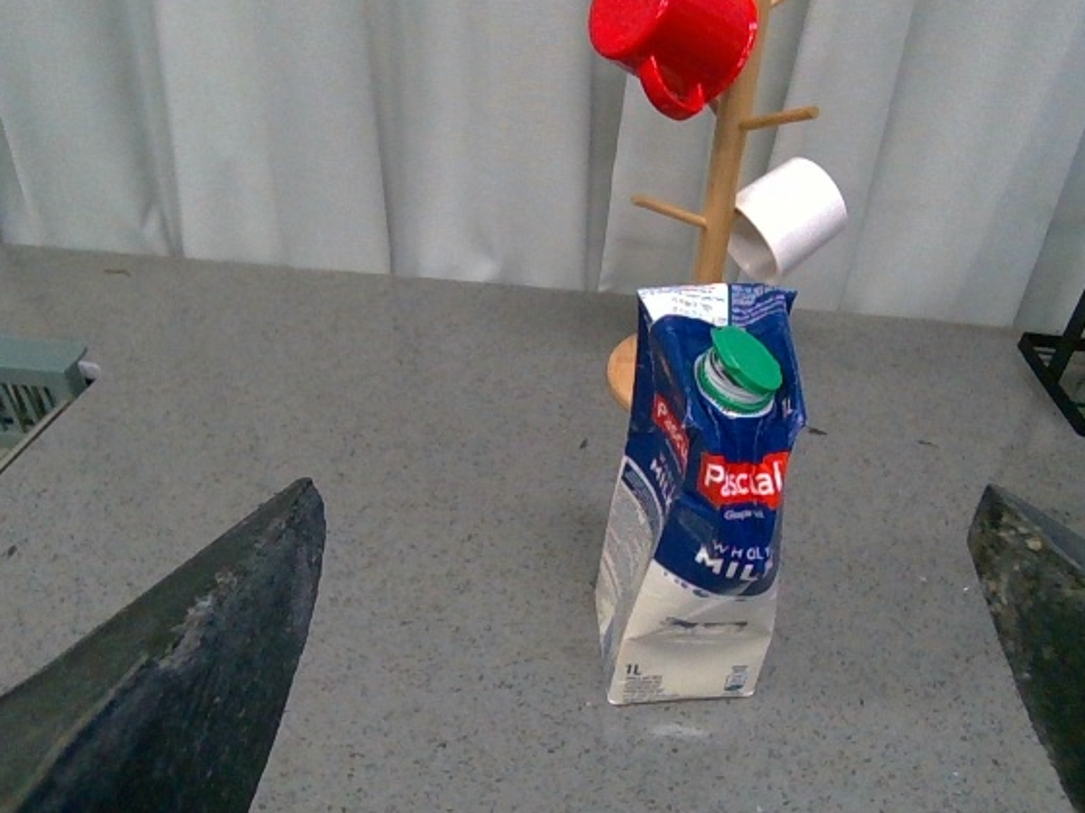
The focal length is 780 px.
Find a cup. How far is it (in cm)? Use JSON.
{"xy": [792, 210], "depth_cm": 52.2}
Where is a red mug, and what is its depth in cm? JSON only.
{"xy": [668, 20], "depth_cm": 40.4}
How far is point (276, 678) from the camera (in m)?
0.087
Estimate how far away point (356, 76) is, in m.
0.638
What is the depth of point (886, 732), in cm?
37.6
